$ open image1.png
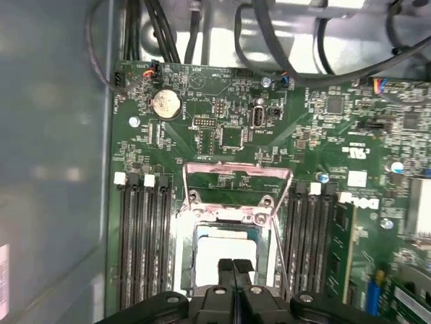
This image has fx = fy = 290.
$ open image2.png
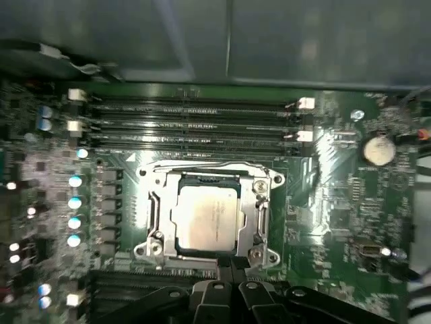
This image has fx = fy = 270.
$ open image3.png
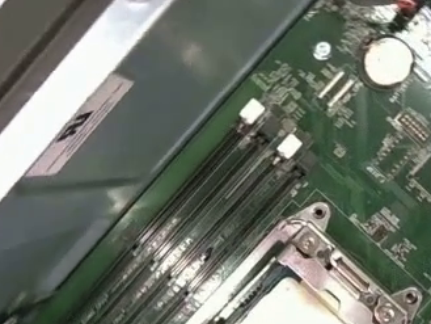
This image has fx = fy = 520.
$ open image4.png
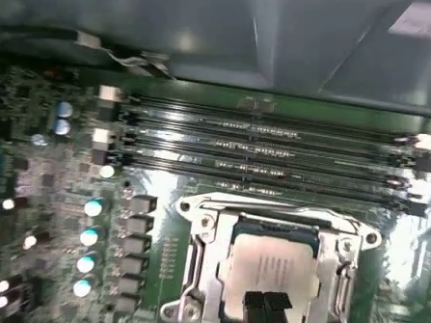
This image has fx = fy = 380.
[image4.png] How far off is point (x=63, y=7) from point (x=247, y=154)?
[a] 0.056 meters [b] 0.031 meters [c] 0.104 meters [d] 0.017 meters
c
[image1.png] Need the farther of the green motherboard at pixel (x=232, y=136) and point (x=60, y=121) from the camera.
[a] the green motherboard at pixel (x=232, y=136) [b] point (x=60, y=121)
a
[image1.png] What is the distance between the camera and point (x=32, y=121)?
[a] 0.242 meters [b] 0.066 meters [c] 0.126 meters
c
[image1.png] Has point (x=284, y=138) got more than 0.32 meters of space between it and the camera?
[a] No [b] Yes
a
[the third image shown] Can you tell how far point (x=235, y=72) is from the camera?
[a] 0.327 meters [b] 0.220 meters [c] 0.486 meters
b
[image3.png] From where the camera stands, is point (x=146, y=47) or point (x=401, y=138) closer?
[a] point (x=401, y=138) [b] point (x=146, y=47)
b
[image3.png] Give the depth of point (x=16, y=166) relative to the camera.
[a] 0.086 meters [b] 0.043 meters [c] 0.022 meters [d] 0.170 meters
a
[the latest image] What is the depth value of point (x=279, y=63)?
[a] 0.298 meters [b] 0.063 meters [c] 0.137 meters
c
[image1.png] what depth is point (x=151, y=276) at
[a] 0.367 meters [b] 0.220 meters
b
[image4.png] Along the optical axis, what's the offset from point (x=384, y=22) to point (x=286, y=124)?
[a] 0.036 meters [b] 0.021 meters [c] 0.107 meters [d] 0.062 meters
c
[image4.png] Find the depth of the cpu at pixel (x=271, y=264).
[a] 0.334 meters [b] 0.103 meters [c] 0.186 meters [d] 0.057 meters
c
